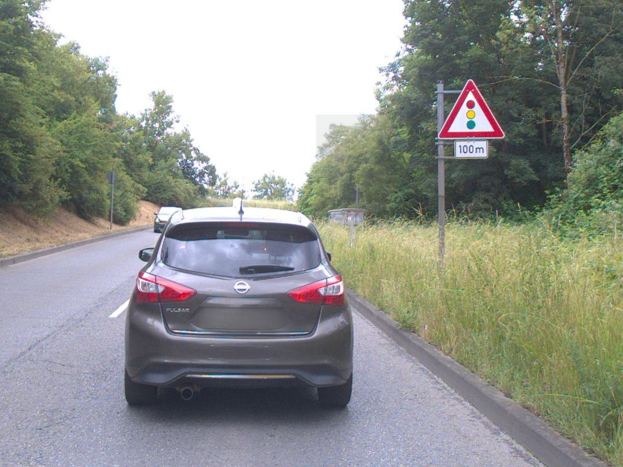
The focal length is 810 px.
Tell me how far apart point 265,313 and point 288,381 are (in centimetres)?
49

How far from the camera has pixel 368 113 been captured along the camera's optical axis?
4825 cm

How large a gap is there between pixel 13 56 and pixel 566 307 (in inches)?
889

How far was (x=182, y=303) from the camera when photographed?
5.77 m

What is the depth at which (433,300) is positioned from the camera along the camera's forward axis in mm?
9217

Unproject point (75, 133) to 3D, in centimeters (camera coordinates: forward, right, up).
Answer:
(3388, -1005, 407)

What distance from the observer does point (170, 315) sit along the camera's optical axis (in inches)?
229

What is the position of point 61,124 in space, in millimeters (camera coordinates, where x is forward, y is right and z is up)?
(32493, -10249, 4247)

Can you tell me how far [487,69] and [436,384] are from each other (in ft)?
79.9

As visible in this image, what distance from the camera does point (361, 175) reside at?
73.4 ft

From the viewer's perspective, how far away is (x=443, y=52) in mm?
30127

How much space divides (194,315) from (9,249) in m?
17.4

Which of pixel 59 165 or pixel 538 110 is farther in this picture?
pixel 59 165

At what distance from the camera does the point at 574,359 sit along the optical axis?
5.38 metres

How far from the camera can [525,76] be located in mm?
29930

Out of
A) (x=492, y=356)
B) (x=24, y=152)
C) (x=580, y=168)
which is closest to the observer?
(x=492, y=356)

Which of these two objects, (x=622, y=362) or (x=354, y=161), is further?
(x=354, y=161)

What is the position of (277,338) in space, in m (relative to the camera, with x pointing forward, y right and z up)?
(5.81, -0.24, -0.72)

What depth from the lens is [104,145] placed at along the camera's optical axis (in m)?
34.3

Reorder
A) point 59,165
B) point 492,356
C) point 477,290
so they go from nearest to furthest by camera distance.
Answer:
1. point 492,356
2. point 477,290
3. point 59,165

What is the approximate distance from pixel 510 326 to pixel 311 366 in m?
2.22

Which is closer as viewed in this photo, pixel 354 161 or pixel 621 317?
pixel 621 317

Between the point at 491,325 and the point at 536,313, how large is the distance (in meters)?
1.00
